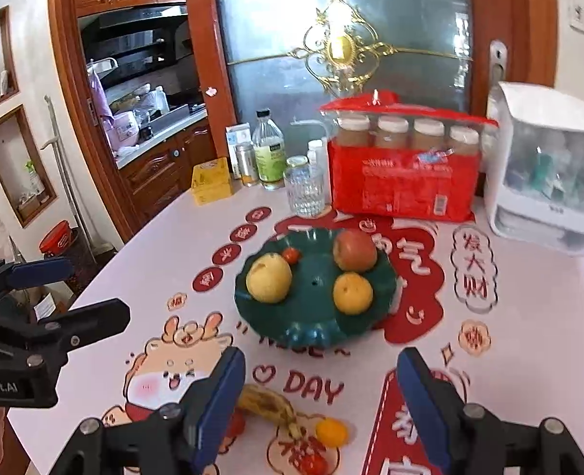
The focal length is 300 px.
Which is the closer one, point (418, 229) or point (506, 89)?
point (506, 89)

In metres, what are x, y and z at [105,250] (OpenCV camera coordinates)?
(-1.080, 0.039, 1.461)

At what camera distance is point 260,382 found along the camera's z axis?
333 mm

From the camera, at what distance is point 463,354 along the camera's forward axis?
31.1 cm

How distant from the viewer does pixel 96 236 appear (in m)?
1.45

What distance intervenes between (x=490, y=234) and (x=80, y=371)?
2.628ft

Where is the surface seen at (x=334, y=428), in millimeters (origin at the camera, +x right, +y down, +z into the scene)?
(39, 192, 251)

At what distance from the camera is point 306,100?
2.255ft

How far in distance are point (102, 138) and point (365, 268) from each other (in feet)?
4.22

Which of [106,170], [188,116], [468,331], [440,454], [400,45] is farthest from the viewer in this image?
[188,116]

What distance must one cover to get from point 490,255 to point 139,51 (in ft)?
7.88

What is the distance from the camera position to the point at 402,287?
42.1cm

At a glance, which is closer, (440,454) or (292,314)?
(440,454)

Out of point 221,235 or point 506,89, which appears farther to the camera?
point 221,235

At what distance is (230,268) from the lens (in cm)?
51.7

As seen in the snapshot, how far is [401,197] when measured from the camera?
52.6 centimetres

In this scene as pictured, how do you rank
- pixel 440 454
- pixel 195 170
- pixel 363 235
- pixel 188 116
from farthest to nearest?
1. pixel 188 116
2. pixel 195 170
3. pixel 363 235
4. pixel 440 454

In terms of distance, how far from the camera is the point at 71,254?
1.17 metres

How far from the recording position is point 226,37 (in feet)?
2.12

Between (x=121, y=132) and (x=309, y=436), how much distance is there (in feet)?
5.18

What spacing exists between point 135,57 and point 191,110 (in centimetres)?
66.9

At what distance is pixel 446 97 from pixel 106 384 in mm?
849

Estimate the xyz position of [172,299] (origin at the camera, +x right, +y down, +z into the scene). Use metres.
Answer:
(-0.210, 0.101, 0.476)
